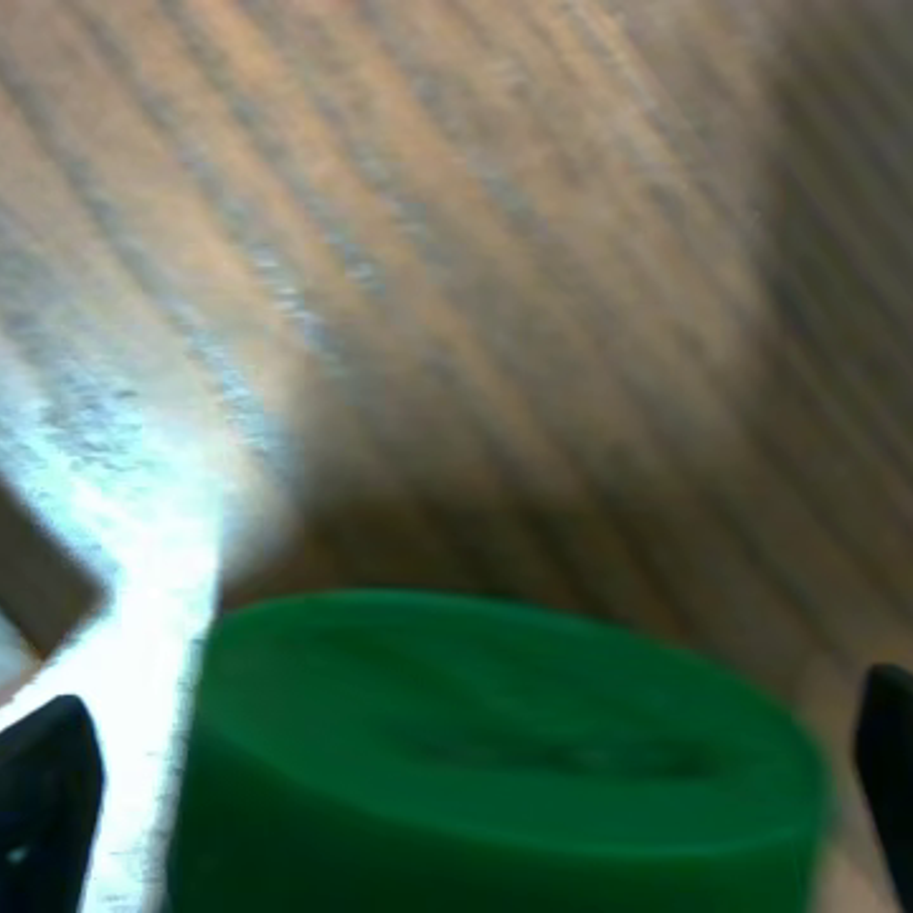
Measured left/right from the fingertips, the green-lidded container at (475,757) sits 0.2 centimetres right.
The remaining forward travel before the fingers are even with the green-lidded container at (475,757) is 1.0 centimetres.
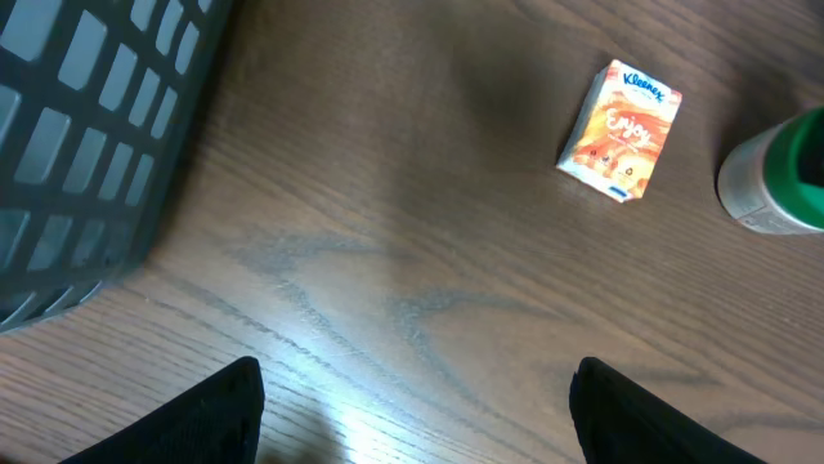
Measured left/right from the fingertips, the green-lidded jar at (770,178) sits 20.6 centimetres right.
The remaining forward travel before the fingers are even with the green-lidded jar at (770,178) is 15.8 centimetres.
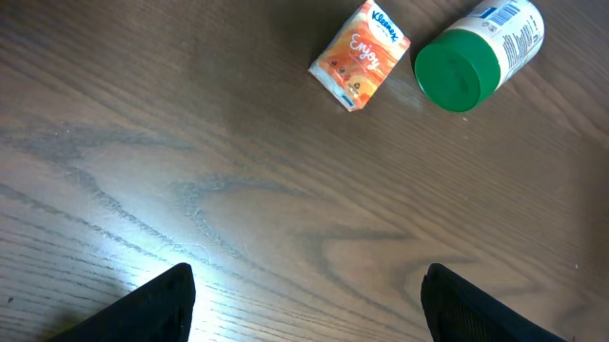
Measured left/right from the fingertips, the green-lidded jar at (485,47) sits 13.5 centimetres right.
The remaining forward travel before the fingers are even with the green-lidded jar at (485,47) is 17.8 centimetres.
